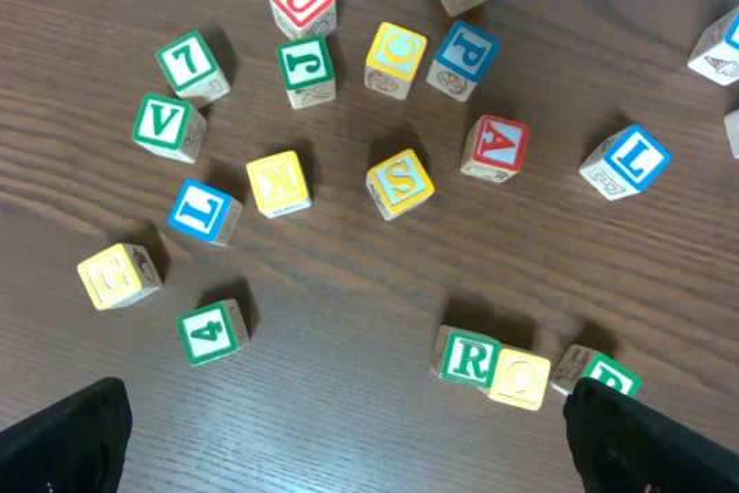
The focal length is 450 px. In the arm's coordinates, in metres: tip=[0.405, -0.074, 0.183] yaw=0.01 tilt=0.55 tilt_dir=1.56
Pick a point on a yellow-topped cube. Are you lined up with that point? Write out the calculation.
Yellow-topped cube: at (275, 173)
Where the gripper would land: (337, 327)
Offset right in the picture ~ -0.037 m
Offset up in the picture ~ 0.090 m
Picture right, in the arm's axes = (cos(yaw), sin(yaw)) = (cos(0.01), sin(0.01)) = (1.000, 0.010)
Picture up, in the arm's axes = (-sin(yaw), cos(yaw)) = (-0.010, 1.000)
Move = offset right * picture right + offset up * picture up = -0.037 * (1.000, 0.010) + 0.090 * (-0.010, 1.000) = (-0.038, 0.090) m
Goal = tip + move = (0.405, -0.074) + (-0.038, 0.090) = (0.367, 0.016) m
Length of the move = sqrt((-0.038)**2 + 0.090**2) = 0.098 m
Lined up (within 0.02 m)? 0.098 >= 0.02, so no
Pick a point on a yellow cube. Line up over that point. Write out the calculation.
Yellow cube: at (119, 274)
Where the gripper would land: (337, 327)
Offset right in the picture ~ -0.127 m
Offset up in the picture ~ 0.030 m
Picture right, in the arm's axes = (cos(yaw), sin(yaw)) = (cos(0.01), sin(0.01)) = (1.000, 0.010)
Picture up, in the arm's axes = (-sin(yaw), cos(yaw)) = (-0.010, 1.000)
Move = offset right * picture right + offset up * picture up = -0.127 * (1.000, 0.010) + 0.030 * (-0.010, 1.000) = (-0.127, 0.029) m
Goal = tip + move = (0.405, -0.074) + (-0.127, 0.029) = (0.278, -0.045) m
Length of the move = sqrt((-0.127)**2 + 0.029**2) = 0.130 m
Lined up to begin with (within 0.02 m)? 0.130 >= 0.02, so no
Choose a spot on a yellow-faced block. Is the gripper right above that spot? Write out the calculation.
Yellow-faced block: at (522, 377)
Where the gripper would land: (337, 327)
Offset right in the picture ~ 0.105 m
Offset up in the picture ~ -0.025 m
Picture right, in the arm's axes = (cos(yaw), sin(yaw)) = (cos(0.01), sin(0.01)) = (1.000, 0.010)
Picture up, in the arm's axes = (-sin(yaw), cos(yaw)) = (-0.010, 1.000)
Move = offset right * picture right + offset up * picture up = 0.105 * (1.000, 0.010) + (-0.025) * (-0.010, 1.000) = (0.105, -0.024) m
Goal = tip + move = (0.405, -0.074) + (0.105, -0.024) = (0.510, -0.098) m
Length of the move = sqrt(0.105**2 + (-0.024)**2) = 0.108 m
Lined up (within 0.02 m)? 0.108 >= 0.02, so no
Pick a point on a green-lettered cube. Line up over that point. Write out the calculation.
Green-lettered cube: at (214, 334)
Where the gripper would land: (337, 327)
Offset right in the picture ~ -0.070 m
Offset up in the picture ~ -0.003 m
Picture right, in the arm's axes = (cos(yaw), sin(yaw)) = (cos(0.01), sin(0.01)) = (1.000, 0.010)
Picture up, in the arm's axes = (-sin(yaw), cos(yaw)) = (-0.010, 1.000)
Move = offset right * picture right + offset up * picture up = -0.070 * (1.000, 0.010) + (-0.003) * (-0.010, 1.000) = (-0.070, -0.004) m
Goal = tip + move = (0.405, -0.074) + (-0.070, -0.004) = (0.335, -0.078) m
Length of the move = sqrt((-0.070)**2 + (-0.004)**2) = 0.070 m
Lined up to begin with (within 0.02 m)? 0.070 >= 0.02, so no
